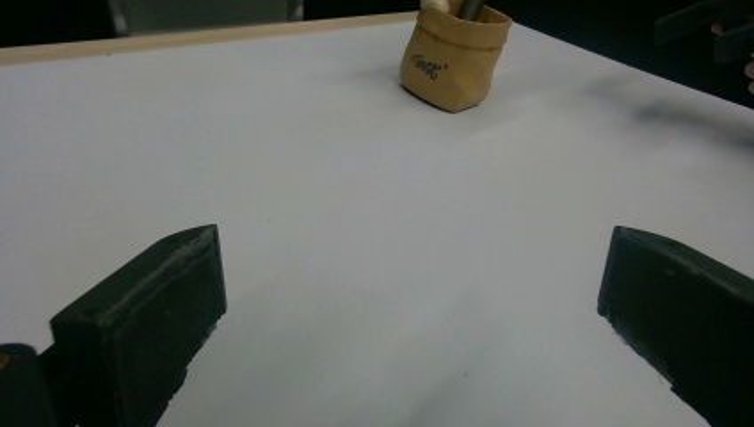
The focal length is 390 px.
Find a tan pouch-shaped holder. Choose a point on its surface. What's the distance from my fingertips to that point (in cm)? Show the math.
Where the fingertips would meet: at (410, 239), depth ≈ 11.4 cm
Tan pouch-shaped holder: at (454, 48), depth ≈ 31.2 cm
Forward = object depth − fingertip depth = 31.2 − 11.4 = 19.8 cm
Right of the fingertips ≈ 5.3 cm
Down from the fingertips ≈ -14.1 cm
Distance = √(forward² + right² + down²) = √(19.8² + 5.3² + (-14.1)²) = 24.9 cm
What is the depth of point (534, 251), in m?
0.230
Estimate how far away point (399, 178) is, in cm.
26.2
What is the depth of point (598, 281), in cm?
22.0
